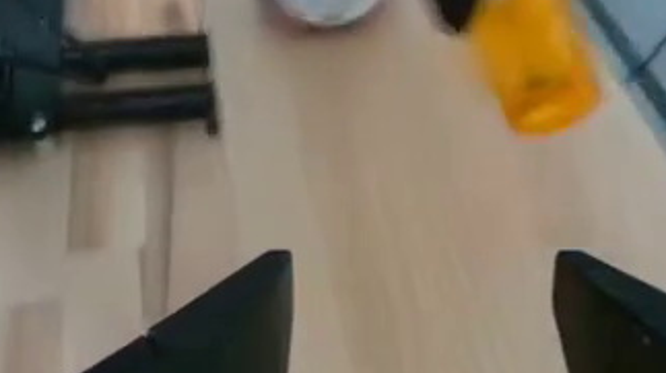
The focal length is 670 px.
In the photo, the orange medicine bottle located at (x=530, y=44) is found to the right of the gripper.
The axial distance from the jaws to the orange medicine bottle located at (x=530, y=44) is 15 cm.
